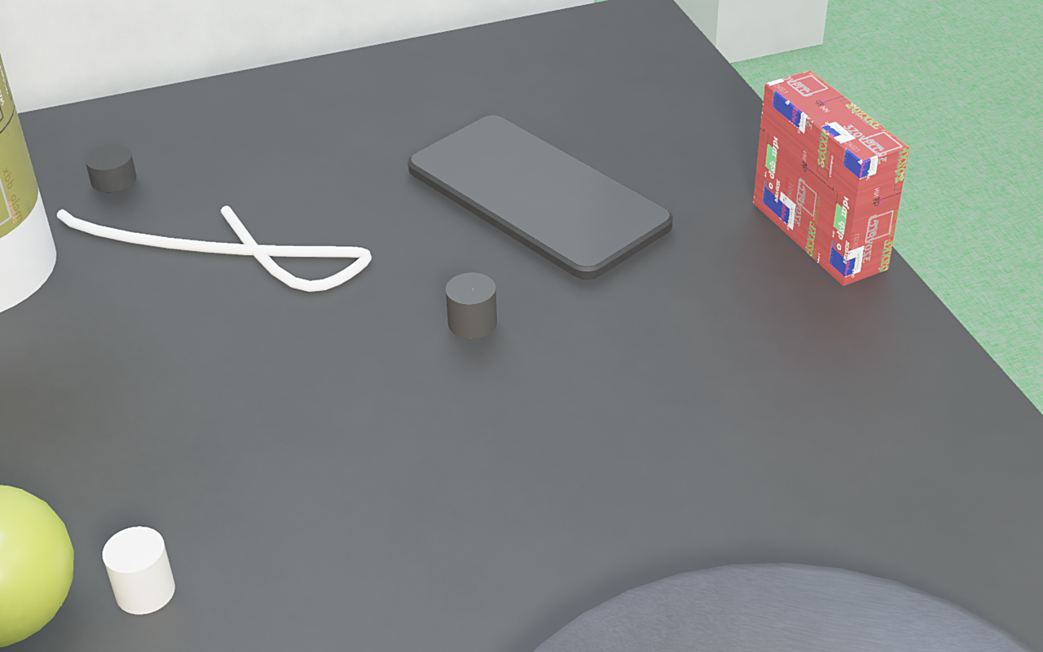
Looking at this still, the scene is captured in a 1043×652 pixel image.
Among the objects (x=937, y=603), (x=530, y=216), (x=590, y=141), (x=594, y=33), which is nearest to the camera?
(x=937, y=603)

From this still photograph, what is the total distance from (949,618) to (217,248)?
41.1 cm

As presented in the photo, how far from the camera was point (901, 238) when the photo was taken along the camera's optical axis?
221.4cm

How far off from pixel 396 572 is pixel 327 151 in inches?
12.36

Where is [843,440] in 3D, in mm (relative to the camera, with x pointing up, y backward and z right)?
(-51, -663, 143)

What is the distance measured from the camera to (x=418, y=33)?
3.672 ft

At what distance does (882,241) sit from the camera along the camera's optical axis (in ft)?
2.418

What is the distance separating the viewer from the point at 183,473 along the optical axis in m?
0.656

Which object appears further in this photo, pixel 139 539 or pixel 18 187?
pixel 18 187

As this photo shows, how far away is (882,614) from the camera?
565mm

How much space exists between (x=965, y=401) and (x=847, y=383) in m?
0.053

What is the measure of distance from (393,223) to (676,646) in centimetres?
31.6

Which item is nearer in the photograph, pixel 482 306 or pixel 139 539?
pixel 139 539

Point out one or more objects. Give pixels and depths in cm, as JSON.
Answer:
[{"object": "phone", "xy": [541, 196], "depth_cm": 79.4}, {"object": "cylinder", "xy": [471, 305], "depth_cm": 70.7}]

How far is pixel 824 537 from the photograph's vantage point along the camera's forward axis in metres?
0.620

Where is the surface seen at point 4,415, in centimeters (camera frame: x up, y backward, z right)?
(-4.1, -68.7, -23.8)

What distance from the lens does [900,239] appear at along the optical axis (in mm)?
2213

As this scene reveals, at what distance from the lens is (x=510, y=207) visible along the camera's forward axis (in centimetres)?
78.7
